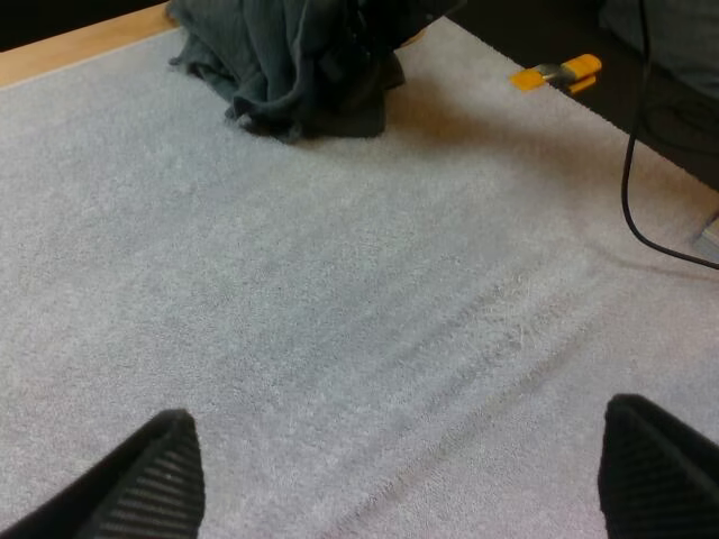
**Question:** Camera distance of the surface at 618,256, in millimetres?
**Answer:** 591 mm.

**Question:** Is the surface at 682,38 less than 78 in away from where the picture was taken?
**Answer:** Yes.

